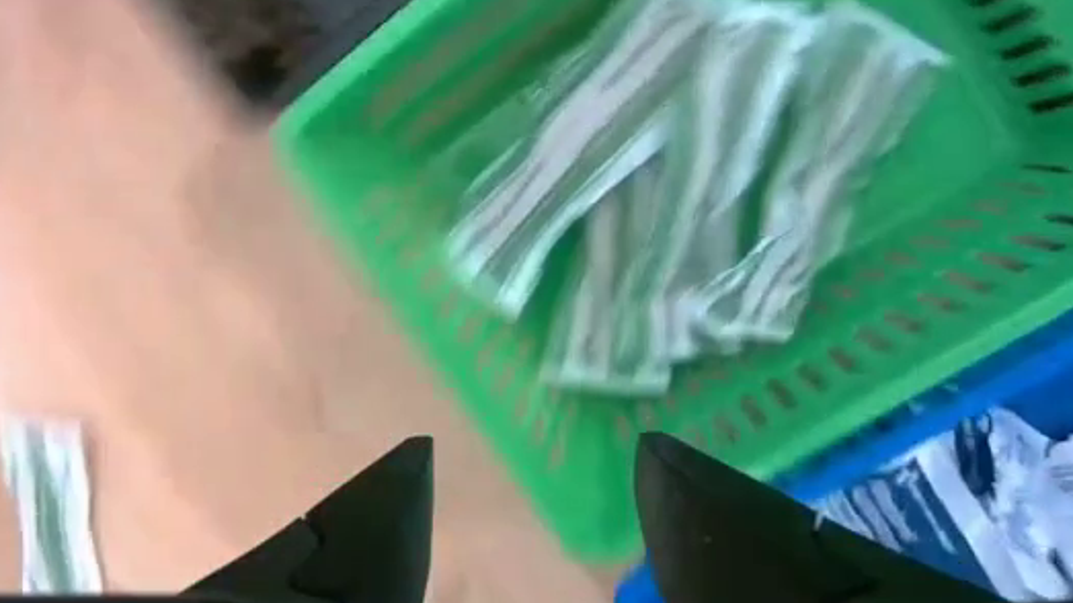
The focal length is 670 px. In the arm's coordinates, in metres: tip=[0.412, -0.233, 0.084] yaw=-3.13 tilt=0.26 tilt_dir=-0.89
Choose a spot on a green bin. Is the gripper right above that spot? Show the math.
Green bin: pixel (959, 282)
Where the gripper would land: (546, 397)
Offset right in the image ~ 0.085 m
Offset up in the image ~ 0.028 m
Image right, in the arm's axes = (cos(yaw), sin(yaw)) = (cos(-3.13), sin(-3.13)) = (-1.000, -0.012)
Image up, in the arm's axes = (-sin(yaw), cos(yaw)) = (0.012, -1.000)
Move = offset right * image right + offset up * image up = 0.085 * (-1.000, -0.012) + 0.028 * (0.012, -1.000) = (-0.085, -0.029) m
Goal = tip + move = (0.412, -0.233) + (-0.085, -0.029) = (0.327, -0.262) m
Distance to move = sqrt((-0.085)**2 + (-0.029)**2) = 0.090 m
Lined up (within 0.02 m)? 0.090 >= 0.02, so no
